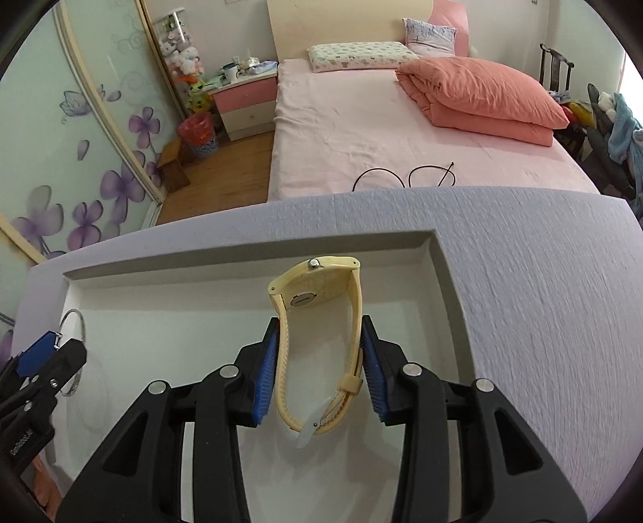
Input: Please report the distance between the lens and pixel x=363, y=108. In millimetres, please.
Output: approx. 839 mm
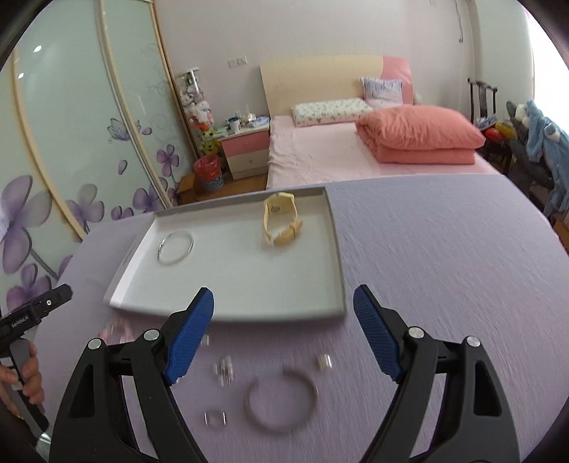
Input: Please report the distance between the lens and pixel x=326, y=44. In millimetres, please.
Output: approx. 1456 mm
